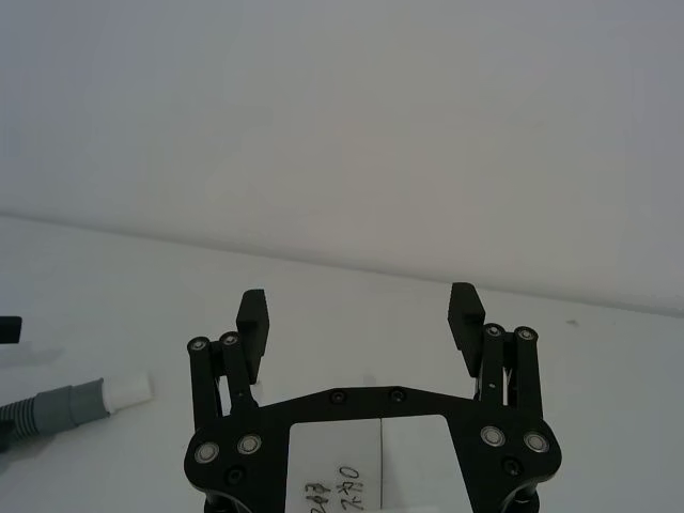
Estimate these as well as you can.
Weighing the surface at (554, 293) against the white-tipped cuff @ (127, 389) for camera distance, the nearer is the white-tipped cuff @ (127, 389).
